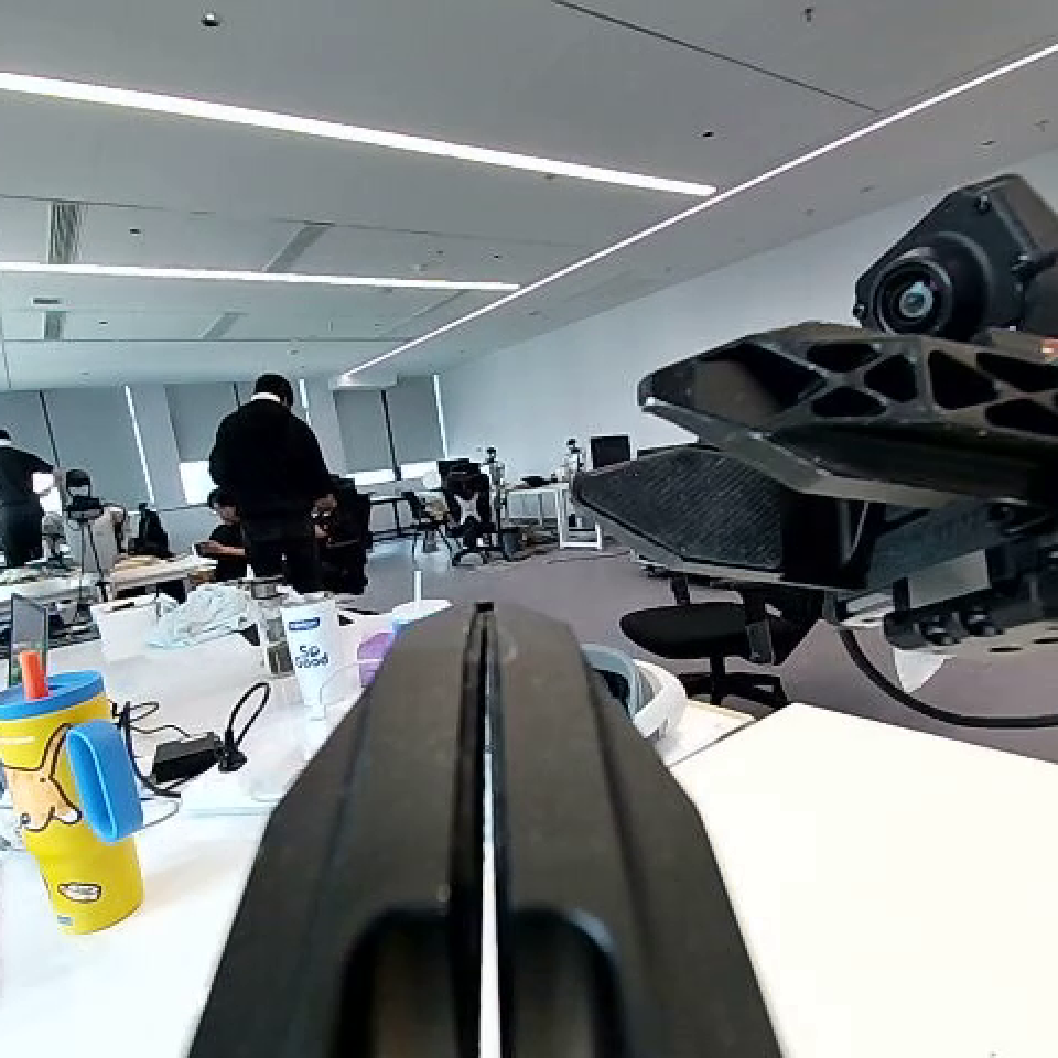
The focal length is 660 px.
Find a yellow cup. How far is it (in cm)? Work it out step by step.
Location: (62, 754)
Opposite edges: (47, 698), (111, 925)
Span in the image = √((111 - 47)² + (925 - 698)²) = 236 px
Actual span ≈ 20.4 cm
Distance = focal length · actual span / span in the image = 660 · 20.4 / 236 = 57.1 cm
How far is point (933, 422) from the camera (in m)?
0.130
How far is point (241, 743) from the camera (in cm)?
90.3
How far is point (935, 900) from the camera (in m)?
0.460
